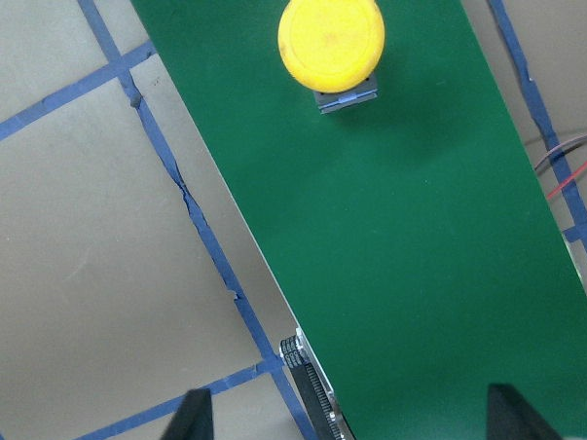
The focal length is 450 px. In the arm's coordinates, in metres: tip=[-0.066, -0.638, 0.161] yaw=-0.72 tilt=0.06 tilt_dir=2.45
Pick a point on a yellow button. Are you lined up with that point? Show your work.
Yellow button: pixel (331, 44)
Going straight down, the gripper lands at: (345, 318)
Gap right in the image ~ -0.004 m
Gap up in the image ~ 0.130 m
Image right, in the arm's axes = (cos(yaw), sin(yaw)) = (cos(-0.72), sin(-0.72)) = (0.752, -0.659)
Image up, in the arm's axes = (-sin(yaw), cos(yaw)) = (0.659, 0.752)
Move = gap right * image right + gap up * image up = -0.004 * (0.752, -0.659) + 0.130 * (0.659, 0.752) = (0.083, 0.100) m
New position = tip + move = (-0.066, -0.638) + (0.083, 0.100) = (0.017, -0.538) m
Distance to move = sqrt(0.083**2 + 0.100**2) = 0.130 m
Lined up (within 0.02 m)? 0.130 >= 0.02, so no
